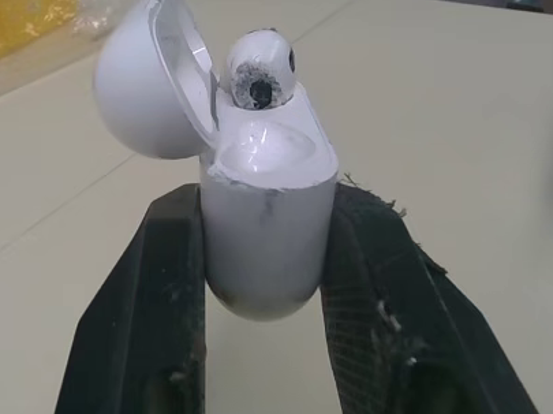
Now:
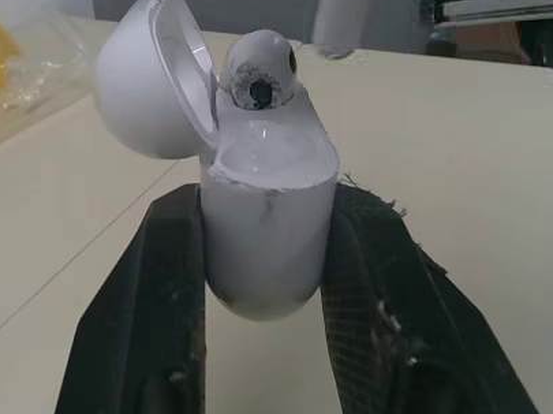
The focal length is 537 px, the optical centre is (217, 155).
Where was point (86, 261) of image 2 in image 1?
[138, 159]
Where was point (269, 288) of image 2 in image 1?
on the gripper
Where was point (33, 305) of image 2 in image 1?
[90, 188]
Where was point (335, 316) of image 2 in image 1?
on the gripper
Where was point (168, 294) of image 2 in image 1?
on the gripper
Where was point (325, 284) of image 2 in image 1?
on the gripper
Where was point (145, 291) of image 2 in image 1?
on the gripper
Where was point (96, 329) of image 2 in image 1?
on the gripper
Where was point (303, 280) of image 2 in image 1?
on the gripper
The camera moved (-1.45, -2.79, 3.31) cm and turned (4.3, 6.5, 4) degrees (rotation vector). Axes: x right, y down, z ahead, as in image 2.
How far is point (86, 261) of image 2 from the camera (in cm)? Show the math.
Match in image 1: (138, 159)
Lens distortion: small
Corrected for the turn = (138, 159) rotated by (-4.3, -6.5, -4) degrees = (76, 208)
Disparity in y = 208 - 261 = -53 px
Pixels from centre = 208 - 155 = 53 px
Depth = (focal length × move down - pixels from centre × move ahead) / disparity = (537 × (-2.79) - 53 × 3.31) / (-53) = (-1498.23 - 175.43) / (-53) = -1673.66 / (-53) = 31.6 cm
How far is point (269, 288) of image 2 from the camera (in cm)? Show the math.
Match in image 1: it moves with the camera, so can't triangulate
Depth ≈ 7.9 cm
